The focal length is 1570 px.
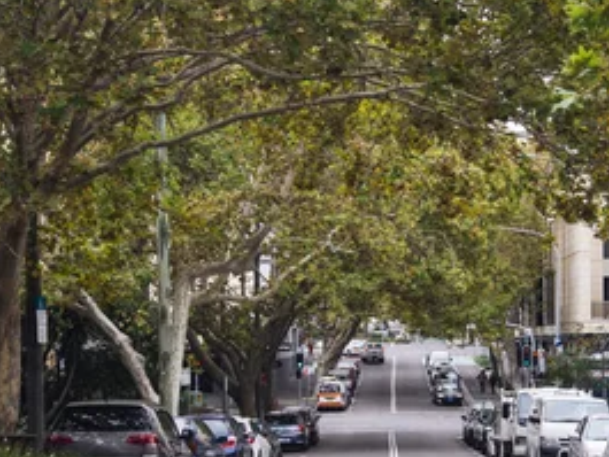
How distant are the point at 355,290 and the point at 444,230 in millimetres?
7106

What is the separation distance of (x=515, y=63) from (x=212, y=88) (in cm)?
669

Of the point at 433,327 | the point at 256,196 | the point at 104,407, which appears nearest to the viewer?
the point at 104,407

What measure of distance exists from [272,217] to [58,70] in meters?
18.5

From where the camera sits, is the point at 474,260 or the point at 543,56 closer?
the point at 543,56

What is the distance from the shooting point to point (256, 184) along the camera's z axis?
120 feet

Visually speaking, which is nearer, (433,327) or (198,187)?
(198,187)

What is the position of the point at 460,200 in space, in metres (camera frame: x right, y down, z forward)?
(2.36, -0.42, 23.69)

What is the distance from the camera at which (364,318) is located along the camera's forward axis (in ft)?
183

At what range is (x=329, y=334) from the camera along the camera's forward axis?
76.3 m

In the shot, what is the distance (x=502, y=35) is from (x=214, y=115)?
7.67 metres

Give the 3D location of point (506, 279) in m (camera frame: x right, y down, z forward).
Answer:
(6.79, 1.69, 52.52)

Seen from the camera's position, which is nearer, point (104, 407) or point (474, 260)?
point (104, 407)

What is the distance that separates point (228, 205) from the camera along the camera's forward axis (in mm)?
35713

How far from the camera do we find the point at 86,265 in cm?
2666

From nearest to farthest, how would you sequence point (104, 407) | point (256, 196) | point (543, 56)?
point (543, 56) < point (104, 407) < point (256, 196)

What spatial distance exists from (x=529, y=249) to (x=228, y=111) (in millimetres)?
47073

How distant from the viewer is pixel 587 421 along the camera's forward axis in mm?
28776

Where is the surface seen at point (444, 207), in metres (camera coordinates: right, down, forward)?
(2.15, -0.32, 24.08)

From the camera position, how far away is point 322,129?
927 inches

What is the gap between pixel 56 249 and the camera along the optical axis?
2706cm

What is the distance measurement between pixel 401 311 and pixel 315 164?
72.5 ft

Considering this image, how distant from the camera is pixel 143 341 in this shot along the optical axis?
44304mm
